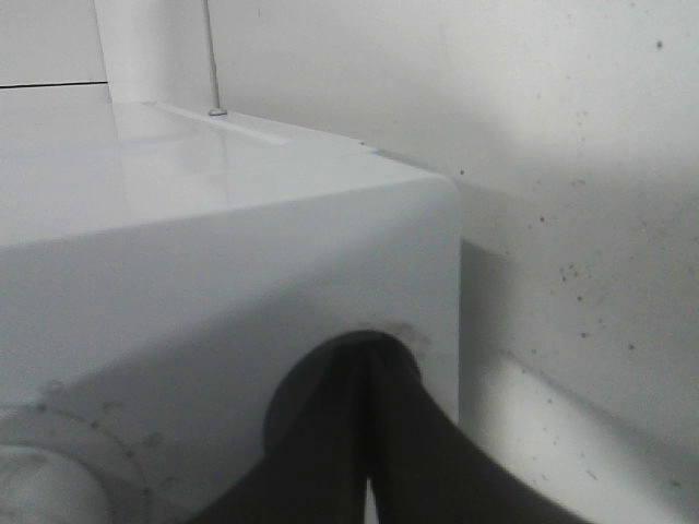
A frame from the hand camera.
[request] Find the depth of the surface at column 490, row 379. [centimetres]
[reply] 13.5 centimetres
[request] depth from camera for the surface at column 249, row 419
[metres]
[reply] 0.098 metres
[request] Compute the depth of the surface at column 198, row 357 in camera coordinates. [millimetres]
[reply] 90 millimetres
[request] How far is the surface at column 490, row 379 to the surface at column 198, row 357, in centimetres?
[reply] 7.6 centimetres
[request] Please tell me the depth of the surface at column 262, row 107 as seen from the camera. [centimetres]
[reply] 24.8 centimetres
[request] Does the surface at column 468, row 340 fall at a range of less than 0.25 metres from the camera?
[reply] yes
